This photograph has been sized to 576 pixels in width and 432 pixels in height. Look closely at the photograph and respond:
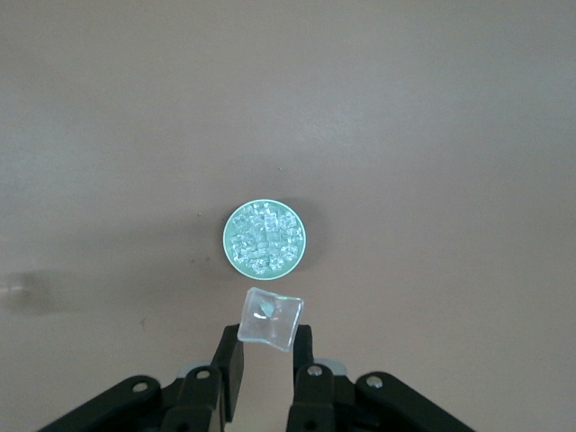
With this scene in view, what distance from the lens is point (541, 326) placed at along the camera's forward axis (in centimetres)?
65.9

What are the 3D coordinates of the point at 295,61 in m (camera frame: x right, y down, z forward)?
(0.009, -0.258, 0.574)

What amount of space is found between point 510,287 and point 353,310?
0.30m

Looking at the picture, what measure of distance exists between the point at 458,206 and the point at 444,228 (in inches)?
1.79

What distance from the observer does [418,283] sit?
0.64m

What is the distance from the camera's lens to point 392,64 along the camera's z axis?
57.8 cm

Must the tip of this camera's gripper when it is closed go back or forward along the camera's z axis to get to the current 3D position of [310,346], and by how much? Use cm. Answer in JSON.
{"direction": "back", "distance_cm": 2.1}

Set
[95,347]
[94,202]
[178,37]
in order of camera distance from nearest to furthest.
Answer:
[178,37]
[94,202]
[95,347]

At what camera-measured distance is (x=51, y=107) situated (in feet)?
1.90

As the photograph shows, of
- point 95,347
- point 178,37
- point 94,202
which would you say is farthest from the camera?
point 95,347

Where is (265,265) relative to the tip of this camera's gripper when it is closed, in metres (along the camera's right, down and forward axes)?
(-0.031, 0.020, 0.423)

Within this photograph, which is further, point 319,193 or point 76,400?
point 76,400

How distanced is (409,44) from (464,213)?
1.007 ft

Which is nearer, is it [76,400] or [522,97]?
[522,97]

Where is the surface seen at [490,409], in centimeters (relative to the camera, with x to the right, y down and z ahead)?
(39.8, 38.4, 68.7)

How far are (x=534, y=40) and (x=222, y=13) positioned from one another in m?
0.52

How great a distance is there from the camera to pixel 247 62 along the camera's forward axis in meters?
0.57

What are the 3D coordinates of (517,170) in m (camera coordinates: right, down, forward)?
(0.403, -0.083, 0.610)

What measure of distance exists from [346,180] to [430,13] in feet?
1.00

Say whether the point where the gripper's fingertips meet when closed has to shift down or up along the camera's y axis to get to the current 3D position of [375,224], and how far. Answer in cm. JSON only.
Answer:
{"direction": "up", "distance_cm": 4.7}

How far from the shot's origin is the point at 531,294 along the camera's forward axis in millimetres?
648

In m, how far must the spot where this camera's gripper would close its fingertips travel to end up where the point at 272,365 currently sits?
0.54

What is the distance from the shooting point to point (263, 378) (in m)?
0.66

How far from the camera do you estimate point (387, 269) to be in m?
0.63

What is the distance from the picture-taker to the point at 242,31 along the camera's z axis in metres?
0.56

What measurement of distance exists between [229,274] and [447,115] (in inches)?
18.57

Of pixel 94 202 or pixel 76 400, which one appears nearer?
pixel 94 202
